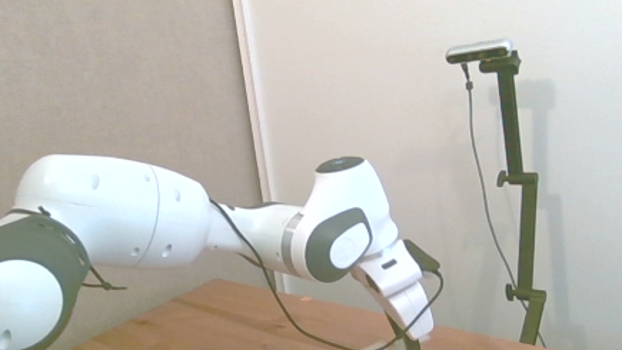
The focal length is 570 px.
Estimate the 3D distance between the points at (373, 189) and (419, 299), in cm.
16.0
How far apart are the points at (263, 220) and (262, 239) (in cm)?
2.7
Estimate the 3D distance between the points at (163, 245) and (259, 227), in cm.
23.5
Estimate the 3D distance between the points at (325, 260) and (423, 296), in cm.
15.7
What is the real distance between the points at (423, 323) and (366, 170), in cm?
22.1
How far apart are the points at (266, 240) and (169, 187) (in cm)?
22.9
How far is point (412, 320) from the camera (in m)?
0.759
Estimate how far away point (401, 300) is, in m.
0.755
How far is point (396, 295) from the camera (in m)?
0.760
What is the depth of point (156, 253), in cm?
55.2
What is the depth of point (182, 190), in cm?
56.1
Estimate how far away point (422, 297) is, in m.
0.757
